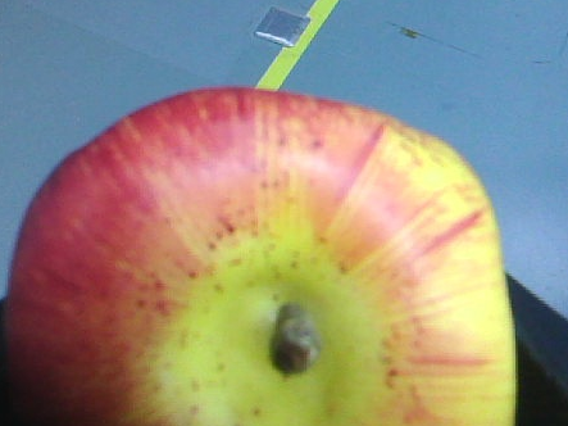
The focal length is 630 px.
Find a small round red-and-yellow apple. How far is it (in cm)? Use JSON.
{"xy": [255, 271], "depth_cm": 8.3}
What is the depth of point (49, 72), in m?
1.621
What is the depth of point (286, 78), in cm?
155.9
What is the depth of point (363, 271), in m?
0.082
